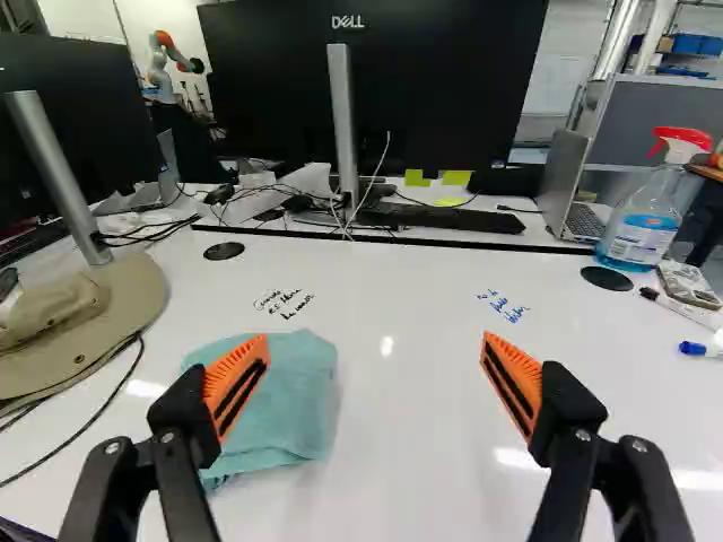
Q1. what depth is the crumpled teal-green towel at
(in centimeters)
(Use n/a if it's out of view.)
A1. 25.7

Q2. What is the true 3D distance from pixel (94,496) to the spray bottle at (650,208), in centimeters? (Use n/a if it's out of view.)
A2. 75.6

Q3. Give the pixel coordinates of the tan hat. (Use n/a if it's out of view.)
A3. (85,317)

